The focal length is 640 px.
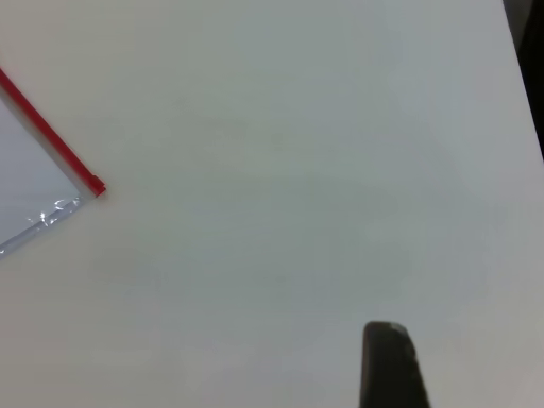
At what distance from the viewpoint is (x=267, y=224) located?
1.733 feet

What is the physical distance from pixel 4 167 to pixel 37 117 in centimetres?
5.6

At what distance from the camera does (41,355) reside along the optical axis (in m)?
0.461

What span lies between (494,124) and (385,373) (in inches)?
21.25

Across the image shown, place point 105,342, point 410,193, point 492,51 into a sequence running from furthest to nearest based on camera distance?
point 492,51
point 410,193
point 105,342

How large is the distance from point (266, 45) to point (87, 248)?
26.6cm

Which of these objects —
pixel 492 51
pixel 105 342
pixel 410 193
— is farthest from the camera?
pixel 492 51

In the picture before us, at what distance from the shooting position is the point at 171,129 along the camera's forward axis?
1.872ft

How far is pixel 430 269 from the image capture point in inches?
20.43

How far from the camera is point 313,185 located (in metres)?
0.552

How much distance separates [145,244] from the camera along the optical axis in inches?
20.12

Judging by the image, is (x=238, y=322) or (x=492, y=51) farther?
(x=492, y=51)

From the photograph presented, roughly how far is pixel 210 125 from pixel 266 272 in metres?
0.150

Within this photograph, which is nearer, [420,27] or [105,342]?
[105,342]

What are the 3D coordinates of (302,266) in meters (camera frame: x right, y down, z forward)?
(0.024, 0.049, 0.512)

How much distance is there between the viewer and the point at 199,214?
0.529 metres

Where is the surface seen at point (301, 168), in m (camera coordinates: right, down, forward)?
(0.025, -0.031, 0.560)

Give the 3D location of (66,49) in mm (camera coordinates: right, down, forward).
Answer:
(-194, -146, 608)

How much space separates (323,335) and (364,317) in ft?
0.117

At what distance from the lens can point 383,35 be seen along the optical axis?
2.127 ft

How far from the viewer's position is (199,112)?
1.912 feet

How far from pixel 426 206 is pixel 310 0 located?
0.853ft

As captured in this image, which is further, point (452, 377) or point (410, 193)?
point (410, 193)
